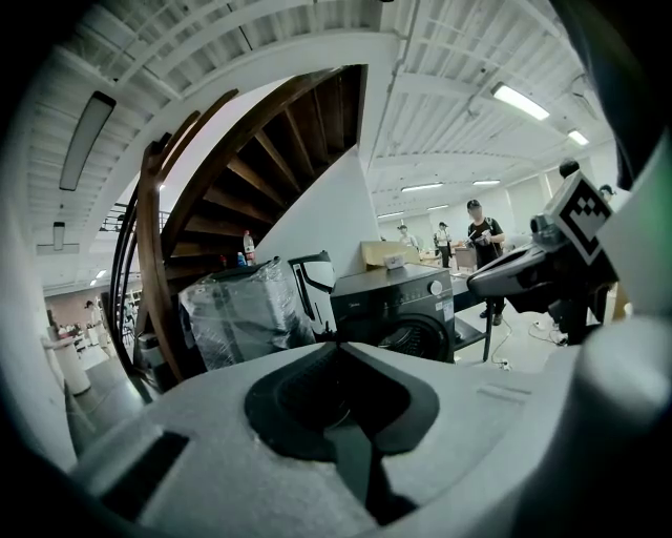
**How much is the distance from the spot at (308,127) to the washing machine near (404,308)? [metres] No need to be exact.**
1.7 m

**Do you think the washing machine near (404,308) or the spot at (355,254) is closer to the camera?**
The washing machine near (404,308)

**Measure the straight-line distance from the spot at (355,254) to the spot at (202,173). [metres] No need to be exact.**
1.8 m

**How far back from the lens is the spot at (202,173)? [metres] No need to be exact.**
0.8 m

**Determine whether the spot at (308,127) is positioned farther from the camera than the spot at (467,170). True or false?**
False

